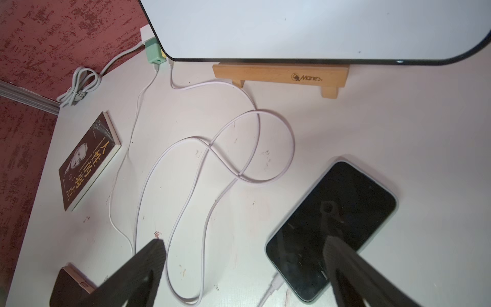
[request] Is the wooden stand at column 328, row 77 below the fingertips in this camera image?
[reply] No.
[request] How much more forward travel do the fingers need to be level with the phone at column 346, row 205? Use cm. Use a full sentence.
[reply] Depth-wise, along the approach, the phone at column 346, row 205 lies in front of the fingers by 8.9 cm.
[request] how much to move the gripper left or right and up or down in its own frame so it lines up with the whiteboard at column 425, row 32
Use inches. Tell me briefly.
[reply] Shift 6.4 in to the right and 4.2 in up.
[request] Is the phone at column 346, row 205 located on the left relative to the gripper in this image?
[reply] No.
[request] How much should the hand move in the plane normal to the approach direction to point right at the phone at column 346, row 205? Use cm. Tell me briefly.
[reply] Go 11.8 cm to the right and 5.2 cm down.
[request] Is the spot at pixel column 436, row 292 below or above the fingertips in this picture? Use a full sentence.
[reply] The spot at pixel column 436, row 292 appears below the fingertips in the picture.
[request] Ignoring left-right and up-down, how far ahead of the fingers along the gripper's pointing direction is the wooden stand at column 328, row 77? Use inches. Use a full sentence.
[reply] The forward distance from the fingertips along the approach axis to the wooden stand at column 328, row 77 is 6.0 in.
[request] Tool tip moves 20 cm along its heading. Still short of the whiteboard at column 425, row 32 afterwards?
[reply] No.
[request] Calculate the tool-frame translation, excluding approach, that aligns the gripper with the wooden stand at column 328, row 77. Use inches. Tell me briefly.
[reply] Shift 3.9 in to the right and 2.8 in up.
